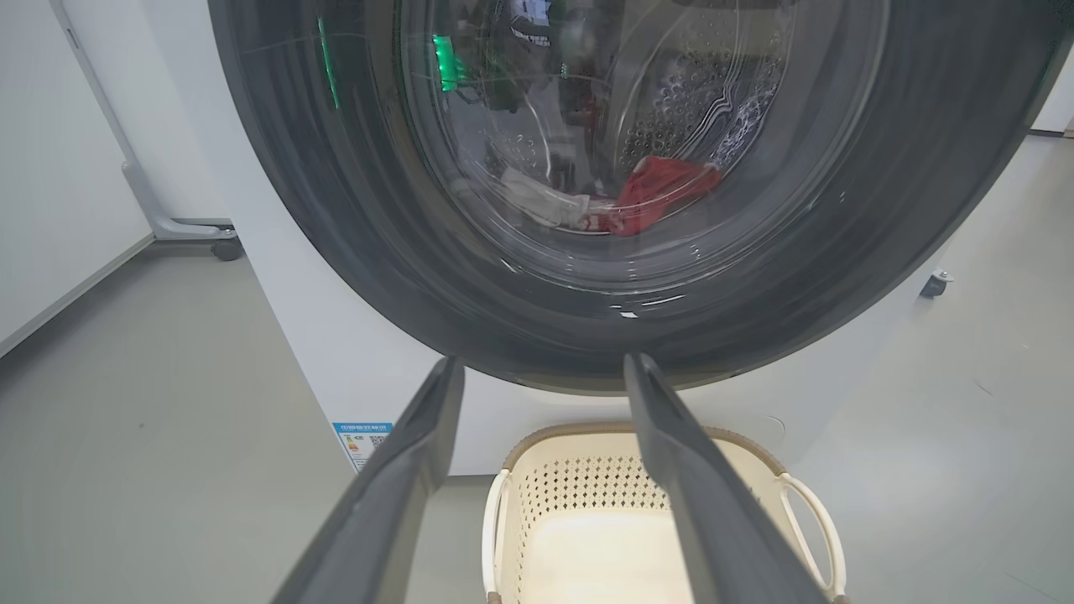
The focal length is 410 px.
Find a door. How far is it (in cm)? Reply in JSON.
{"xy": [335, 209], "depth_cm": 24.6}
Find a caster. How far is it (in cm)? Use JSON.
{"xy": [226, 248], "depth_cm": 80.8}
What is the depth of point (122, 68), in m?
0.643
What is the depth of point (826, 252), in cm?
28.0
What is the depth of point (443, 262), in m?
0.282
